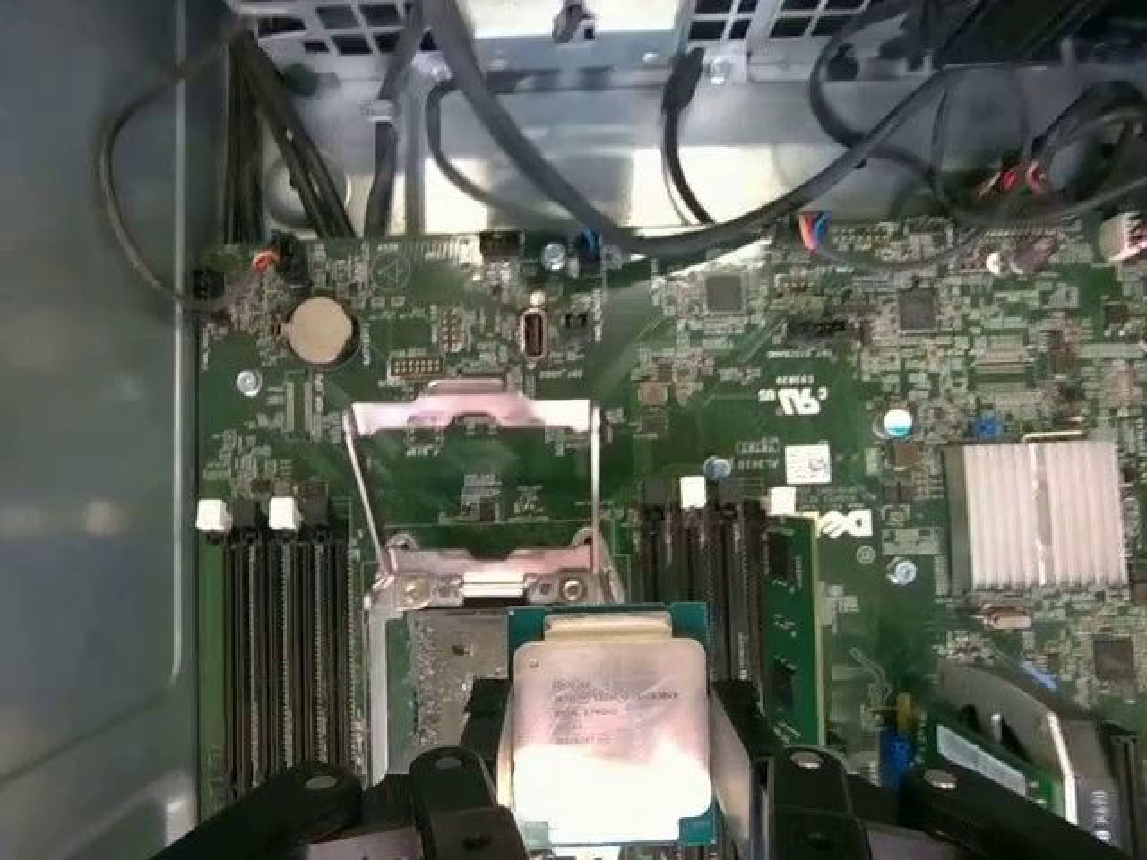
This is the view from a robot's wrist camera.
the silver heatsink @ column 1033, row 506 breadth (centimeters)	4.6
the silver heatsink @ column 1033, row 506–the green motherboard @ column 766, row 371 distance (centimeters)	8.4
